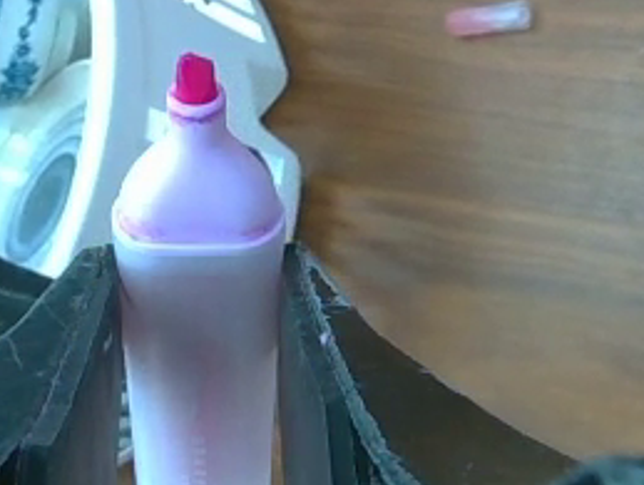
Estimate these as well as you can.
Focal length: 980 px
| depth at the surface at column 202, row 354 | 14.4cm |
| distant one of the surface at column 563, row 48, the surface at column 227, row 147 | the surface at column 563, row 48 |
| sensor-to-surface at column 326, row 160 distance | 52.3cm |
| distance from camera to the surface at column 473, row 371 | 44.6cm |
| closer: the surface at column 409, row 404 or the surface at column 304, row 327 | the surface at column 409, row 404 |
| Euclidean distance the surface at column 563, row 48 to the surface at column 227, row 147 | 34.2cm |
